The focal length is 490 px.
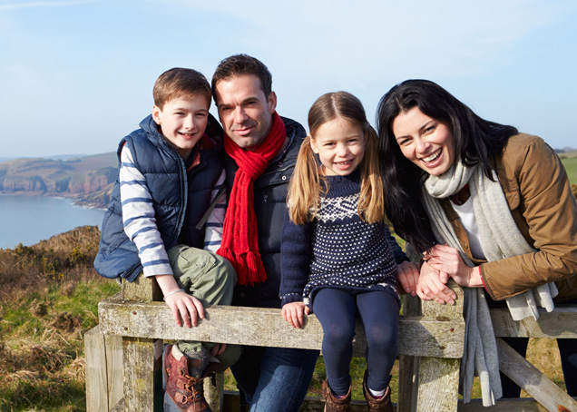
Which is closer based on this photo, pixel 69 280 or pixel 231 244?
pixel 231 244

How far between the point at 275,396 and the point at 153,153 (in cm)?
151

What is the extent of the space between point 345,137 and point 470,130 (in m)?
0.58

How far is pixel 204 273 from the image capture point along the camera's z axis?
93.7 inches

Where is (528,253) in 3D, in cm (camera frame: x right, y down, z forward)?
(113, 22, 229)

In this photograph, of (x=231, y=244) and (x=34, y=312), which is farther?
(x=34, y=312)

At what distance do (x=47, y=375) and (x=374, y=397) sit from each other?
3943mm

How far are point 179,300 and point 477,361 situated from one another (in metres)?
1.47

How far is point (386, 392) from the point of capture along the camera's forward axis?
2.19 metres

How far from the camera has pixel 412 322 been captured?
2.15 metres

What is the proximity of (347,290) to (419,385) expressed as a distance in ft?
1.76

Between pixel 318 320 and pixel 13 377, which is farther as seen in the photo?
pixel 13 377

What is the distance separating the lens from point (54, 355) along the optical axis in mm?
5211

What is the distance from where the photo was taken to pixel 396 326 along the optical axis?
2.11m

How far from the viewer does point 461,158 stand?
89.2 inches

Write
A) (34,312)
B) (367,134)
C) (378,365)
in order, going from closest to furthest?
(378,365) < (367,134) < (34,312)

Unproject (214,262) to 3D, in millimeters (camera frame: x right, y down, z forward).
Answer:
(-363, 278, 2391)

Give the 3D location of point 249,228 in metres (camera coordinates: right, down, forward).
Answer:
(-0.21, 0.12, 2.66)

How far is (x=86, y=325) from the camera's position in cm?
625

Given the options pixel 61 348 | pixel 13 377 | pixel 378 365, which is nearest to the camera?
pixel 378 365

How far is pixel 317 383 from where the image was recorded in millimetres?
4668

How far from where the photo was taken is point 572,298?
2629mm

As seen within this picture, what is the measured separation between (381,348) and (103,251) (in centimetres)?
148
